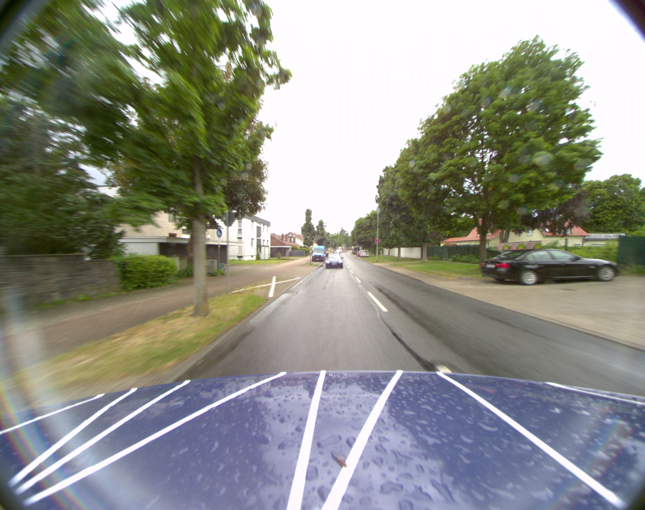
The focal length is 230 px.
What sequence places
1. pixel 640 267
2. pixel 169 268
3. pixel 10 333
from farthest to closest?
1. pixel 640 267
2. pixel 169 268
3. pixel 10 333

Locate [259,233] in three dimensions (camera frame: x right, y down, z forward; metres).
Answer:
(-11.09, -4.16, 39.10)

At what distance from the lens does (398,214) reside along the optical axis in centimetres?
2212

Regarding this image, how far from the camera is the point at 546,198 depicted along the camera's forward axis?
399 inches

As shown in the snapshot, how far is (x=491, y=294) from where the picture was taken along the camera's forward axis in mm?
8483

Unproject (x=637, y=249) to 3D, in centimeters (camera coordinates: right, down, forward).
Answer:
(1473, -37, 1064)

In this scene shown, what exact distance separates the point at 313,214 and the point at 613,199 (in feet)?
197

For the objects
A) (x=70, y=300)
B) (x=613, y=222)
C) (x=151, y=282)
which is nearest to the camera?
(x=70, y=300)

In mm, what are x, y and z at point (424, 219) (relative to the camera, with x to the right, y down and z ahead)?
(7578, -2904, 17083)

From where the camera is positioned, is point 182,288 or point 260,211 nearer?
point 182,288

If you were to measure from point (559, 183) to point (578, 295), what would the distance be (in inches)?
301

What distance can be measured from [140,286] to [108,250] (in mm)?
1648

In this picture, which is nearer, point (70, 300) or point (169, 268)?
point (70, 300)

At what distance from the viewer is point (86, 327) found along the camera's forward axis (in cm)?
489

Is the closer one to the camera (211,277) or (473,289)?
(473,289)

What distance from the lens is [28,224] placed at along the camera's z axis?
6281 millimetres

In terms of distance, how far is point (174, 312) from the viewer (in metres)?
6.24

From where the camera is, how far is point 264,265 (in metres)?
26.0

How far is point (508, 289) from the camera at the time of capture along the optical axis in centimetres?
928

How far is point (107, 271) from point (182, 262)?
7908mm

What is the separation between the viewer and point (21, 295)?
556 cm

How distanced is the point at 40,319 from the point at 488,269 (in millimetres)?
14665

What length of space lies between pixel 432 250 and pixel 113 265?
33.8 m
